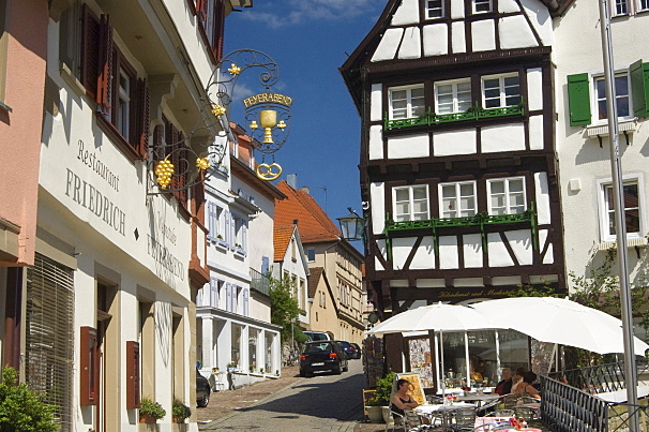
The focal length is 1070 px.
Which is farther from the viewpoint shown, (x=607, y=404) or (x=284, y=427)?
(x=284, y=427)

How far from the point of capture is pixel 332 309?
219 feet

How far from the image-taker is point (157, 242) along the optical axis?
16.4 metres

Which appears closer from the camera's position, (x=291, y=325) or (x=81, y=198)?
(x=81, y=198)

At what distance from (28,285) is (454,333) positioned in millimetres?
16409

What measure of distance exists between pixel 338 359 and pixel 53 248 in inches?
1187

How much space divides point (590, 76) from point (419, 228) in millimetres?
5577

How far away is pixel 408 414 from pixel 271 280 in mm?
32608

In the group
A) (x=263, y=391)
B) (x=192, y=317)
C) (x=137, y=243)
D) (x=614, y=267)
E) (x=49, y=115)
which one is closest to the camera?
(x=49, y=115)

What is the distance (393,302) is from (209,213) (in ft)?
47.8

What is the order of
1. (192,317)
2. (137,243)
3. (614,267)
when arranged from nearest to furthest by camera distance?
(137,243) → (192,317) → (614,267)

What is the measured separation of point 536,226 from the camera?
997 inches

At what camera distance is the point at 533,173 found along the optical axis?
1006 inches

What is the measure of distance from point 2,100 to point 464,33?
18.9 meters

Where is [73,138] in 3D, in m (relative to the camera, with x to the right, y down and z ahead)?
(-2.73, -0.84, 11.58)

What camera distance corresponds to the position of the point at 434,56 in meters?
26.6

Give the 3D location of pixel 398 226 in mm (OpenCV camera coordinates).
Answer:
(1816, 261, 26064)

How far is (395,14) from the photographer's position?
89.3ft

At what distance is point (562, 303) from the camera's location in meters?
16.9

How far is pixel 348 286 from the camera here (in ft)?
241

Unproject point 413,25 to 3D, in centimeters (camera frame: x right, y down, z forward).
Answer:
(226, -483, 2701)

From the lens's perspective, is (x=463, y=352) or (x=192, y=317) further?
(x=463, y=352)

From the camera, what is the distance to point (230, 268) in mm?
41704
